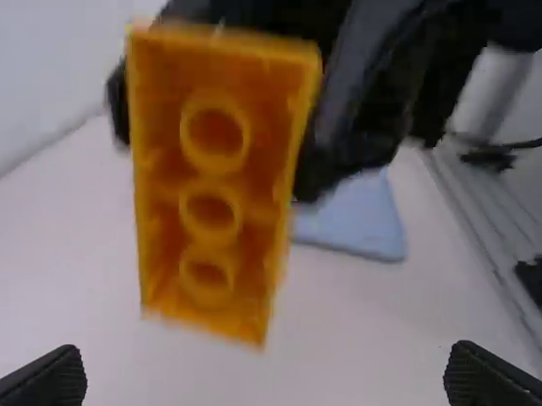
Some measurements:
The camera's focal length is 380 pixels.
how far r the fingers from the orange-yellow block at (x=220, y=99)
2.5 inches
